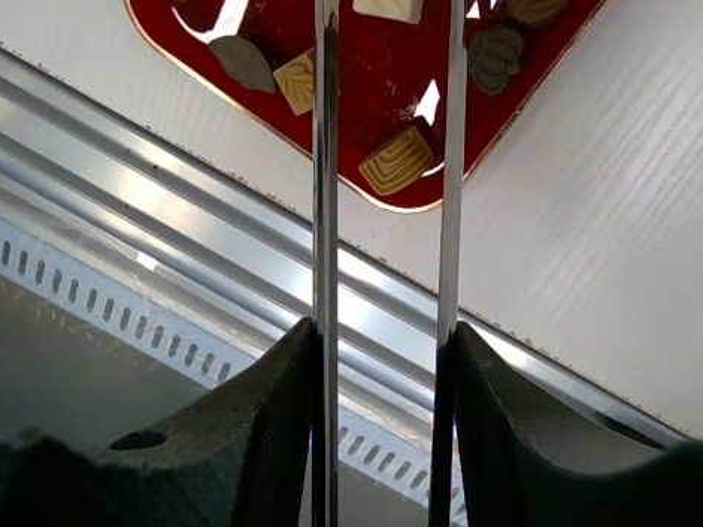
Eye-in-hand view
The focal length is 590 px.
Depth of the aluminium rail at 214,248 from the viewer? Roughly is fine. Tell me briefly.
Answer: Somewhere near 31cm.
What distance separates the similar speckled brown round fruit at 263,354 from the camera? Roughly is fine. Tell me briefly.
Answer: I can't spot any similar speckled brown round fruit.
